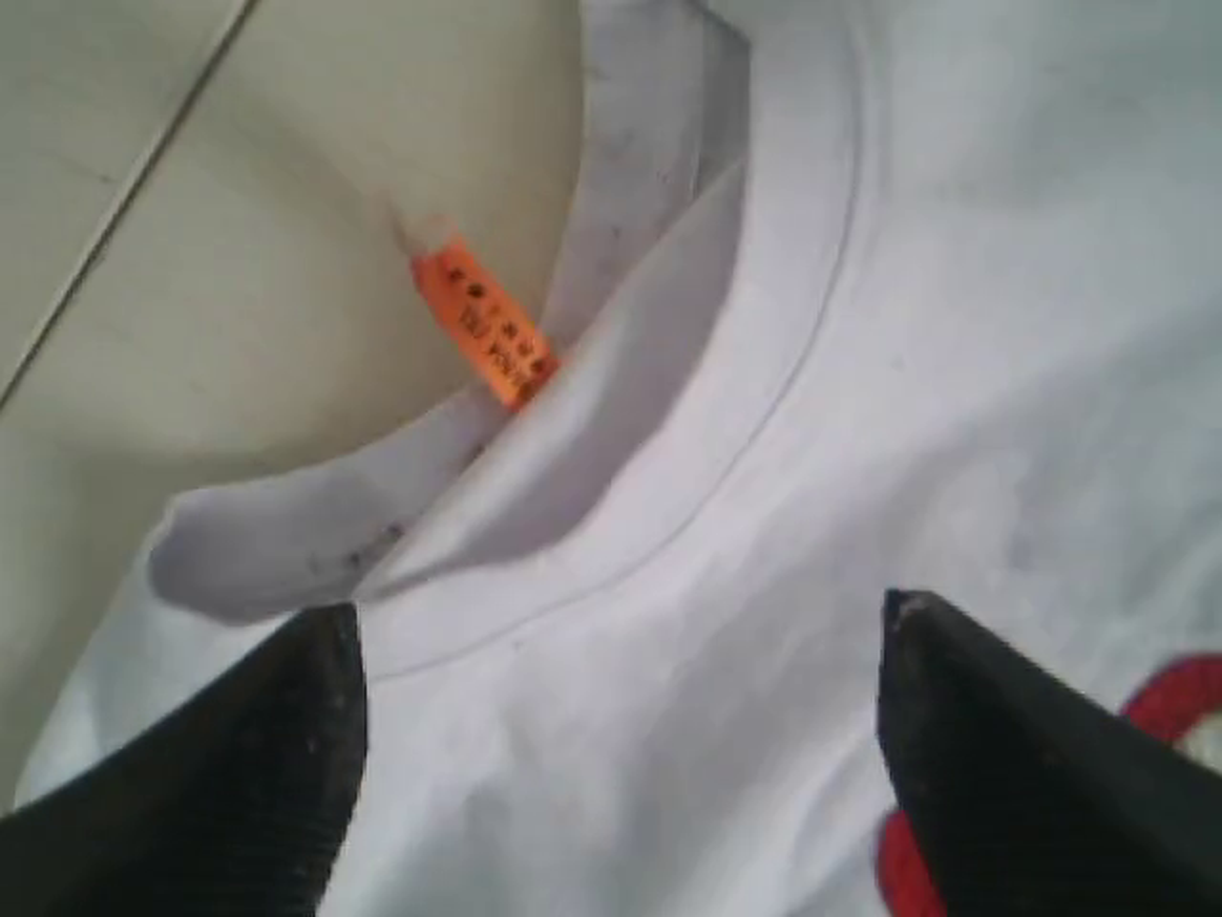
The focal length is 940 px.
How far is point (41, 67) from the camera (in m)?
0.213
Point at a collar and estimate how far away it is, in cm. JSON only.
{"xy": [802, 287], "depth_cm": 18.7}
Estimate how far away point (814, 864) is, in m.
0.190
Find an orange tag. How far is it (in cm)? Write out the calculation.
Pixel: (484, 327)
Endpoints: (430, 252), (538, 388)
Span in the image = √((538 − 430)² + (388 − 252)²) = 174 px
Actual span ≈ 3.4 cm
Depth = focal length × actual span ÷ span in the image = 940 × 3.4 ÷ 174 = 18.4 cm
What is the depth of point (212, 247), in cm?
20.7
